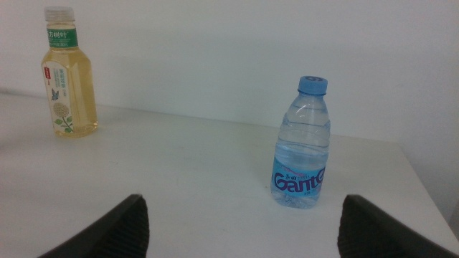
Taking the gripper as zero, is the blue cap at (313,84)'s sideways error toward the camera's left or right?
right

If the bottle at (303,140) is the target, which direction of camera turn would worsen the aim, left or right?
left

Compared with panning right, does panning the camera left carry more or less chance of the blue cap at (313,84) blocking the middle of the view?
less

